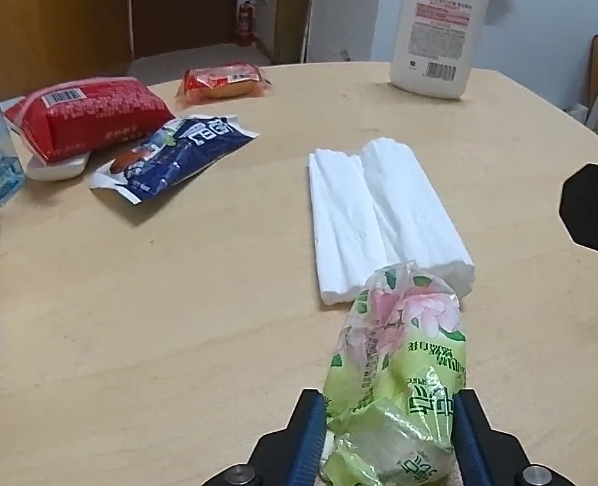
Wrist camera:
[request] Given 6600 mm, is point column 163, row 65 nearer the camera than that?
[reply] Yep.
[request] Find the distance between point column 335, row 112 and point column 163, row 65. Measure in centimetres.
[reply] Approximately 335.4 cm.
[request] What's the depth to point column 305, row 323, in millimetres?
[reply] Approximately 157 mm.
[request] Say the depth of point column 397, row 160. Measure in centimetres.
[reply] Approximately 21.3 cm.
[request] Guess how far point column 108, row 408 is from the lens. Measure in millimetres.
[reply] Approximately 129 mm.
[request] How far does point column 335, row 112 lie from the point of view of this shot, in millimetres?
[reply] Approximately 319 mm.
